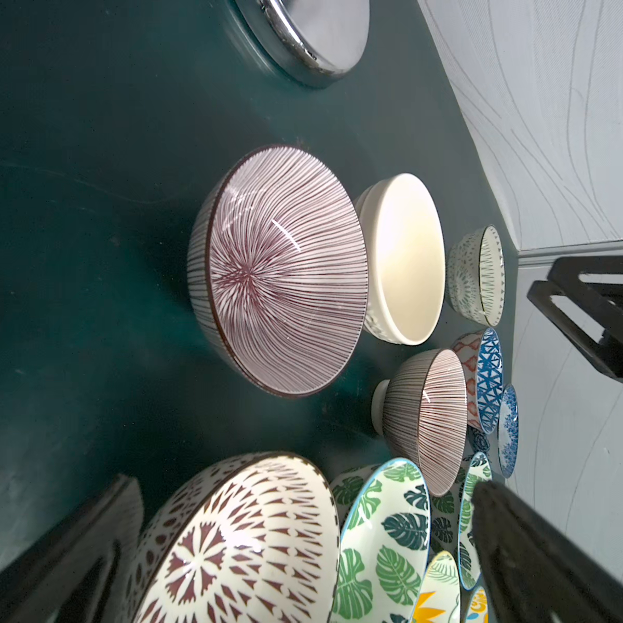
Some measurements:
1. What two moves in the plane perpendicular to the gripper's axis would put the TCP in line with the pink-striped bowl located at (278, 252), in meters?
0.017 meters to the left and 0.020 meters up
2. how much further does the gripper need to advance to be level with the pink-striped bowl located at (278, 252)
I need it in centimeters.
13.6 centimeters
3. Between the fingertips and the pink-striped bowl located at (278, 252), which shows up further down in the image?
the fingertips
